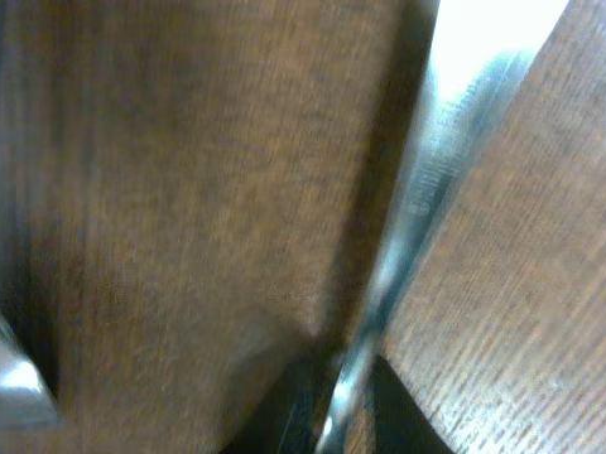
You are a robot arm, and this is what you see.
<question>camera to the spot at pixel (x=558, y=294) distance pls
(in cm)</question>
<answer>7.8 centimetres</answer>
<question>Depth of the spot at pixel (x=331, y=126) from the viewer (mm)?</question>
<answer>72 millimetres</answer>
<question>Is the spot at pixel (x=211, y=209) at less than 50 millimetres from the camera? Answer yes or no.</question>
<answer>No</answer>
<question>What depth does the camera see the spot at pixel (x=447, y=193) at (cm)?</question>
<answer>7.3 centimetres</answer>
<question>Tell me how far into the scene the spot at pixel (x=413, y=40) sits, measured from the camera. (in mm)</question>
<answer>64 millimetres</answer>
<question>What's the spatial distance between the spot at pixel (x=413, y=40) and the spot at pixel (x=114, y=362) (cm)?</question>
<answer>10.2 centimetres</answer>
